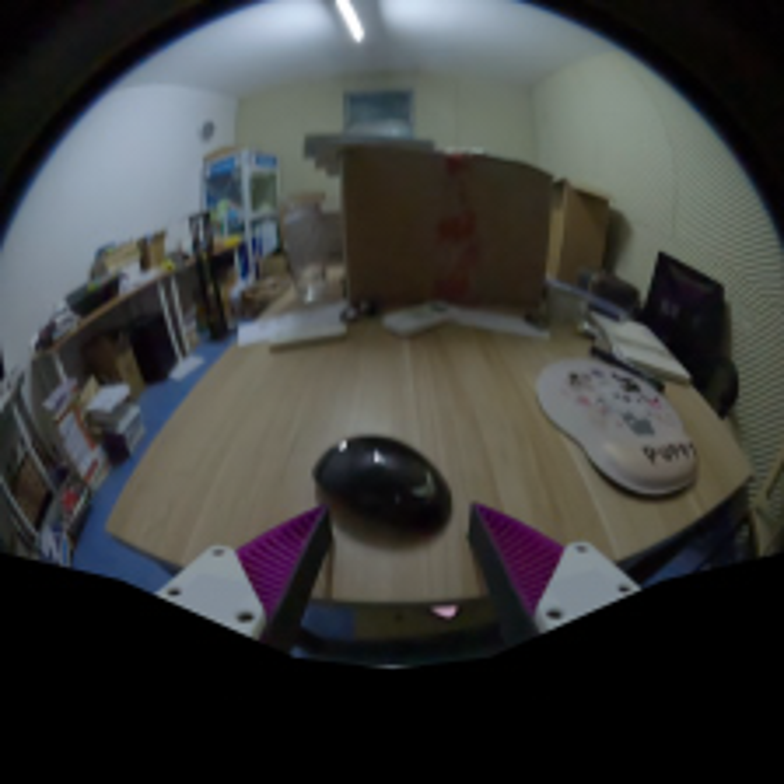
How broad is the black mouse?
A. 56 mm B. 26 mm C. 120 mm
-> A
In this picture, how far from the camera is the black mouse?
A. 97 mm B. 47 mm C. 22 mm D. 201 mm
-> D
